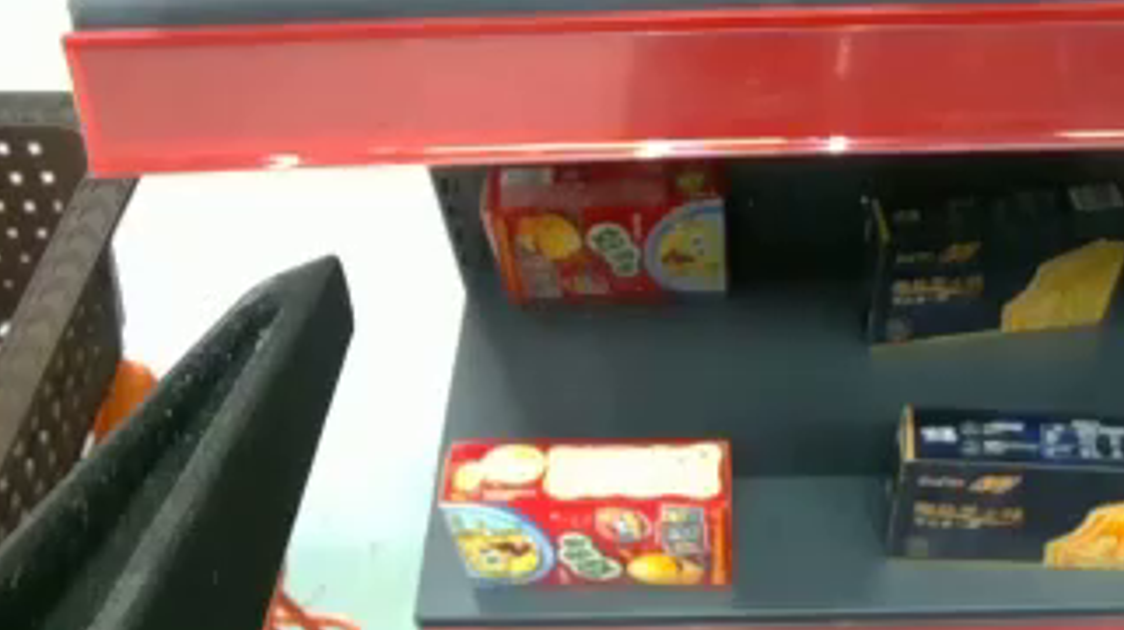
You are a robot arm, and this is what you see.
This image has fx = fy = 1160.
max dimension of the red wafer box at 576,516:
5.6 inches.
